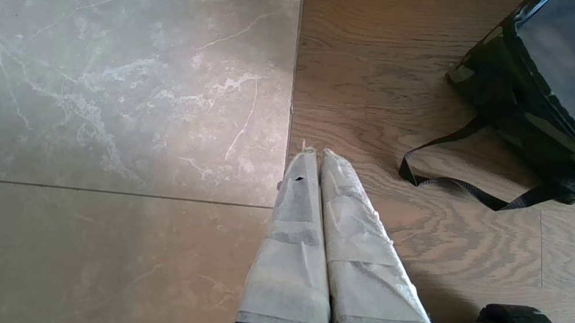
> Guess how far the spot at pixel (x=502, y=73) is from the lens.
[a] 55.3 centimetres
[b] 25.2 centimetres
[a] 55.3 centimetres
> What depth would a depth sensor at the camera report for the spot at pixel (x=244, y=12)?
[a] 131.2 centimetres
[b] 70.9 centimetres
[c] 38.3 centimetres
[b] 70.9 centimetres
> What's the depth to the spot at pixel (x=123, y=303)?
[a] 38.9 centimetres
[b] 25.6 centimetres
[c] 59.2 centimetres
[c] 59.2 centimetres
